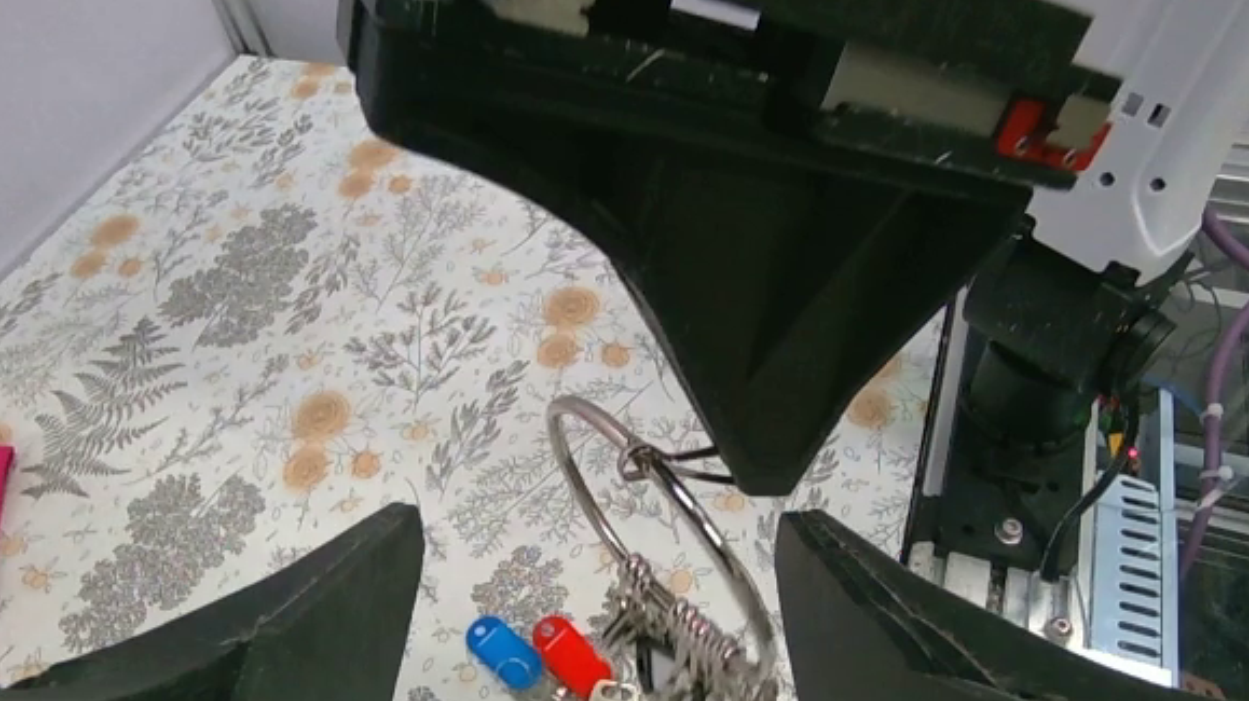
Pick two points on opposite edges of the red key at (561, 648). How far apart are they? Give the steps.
Real size ≈ 4.2 cm
Opposite edges: (536, 623), (596, 683)
Size in pixels = √((596 − 536)² + (683 − 623)²) = 85 px
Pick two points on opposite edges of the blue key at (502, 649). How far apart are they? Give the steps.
Real size ≈ 4.6 cm
Opposite edges: (475, 622), (534, 682)
Size in pixels = √((534 − 475)² + (682 − 622)²) = 84 px
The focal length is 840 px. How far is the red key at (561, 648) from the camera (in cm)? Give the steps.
Distance from the camera = focal length × real size ÷ size in pixels = 840 × 4.2 ÷ 85 = 41.5 cm
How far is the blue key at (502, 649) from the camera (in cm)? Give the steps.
Distance from the camera = focal length × real size ÷ size in pixels = 840 × 4.6 ÷ 84 = 46.0 cm
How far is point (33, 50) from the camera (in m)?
0.68
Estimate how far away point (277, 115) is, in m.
0.77
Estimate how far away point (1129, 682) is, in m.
0.08
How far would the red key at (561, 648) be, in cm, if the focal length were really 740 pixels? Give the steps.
Distance from the camera = focal length × real size ÷ size in pixels = 740 × 4.2 ÷ 85 = 36.6 cm
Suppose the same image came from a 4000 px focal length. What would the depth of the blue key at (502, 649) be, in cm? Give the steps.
Distance from the camera = focal length × real size ÷ size in pixels = 4000 × 4.6 ÷ 84 = 219.0 cm
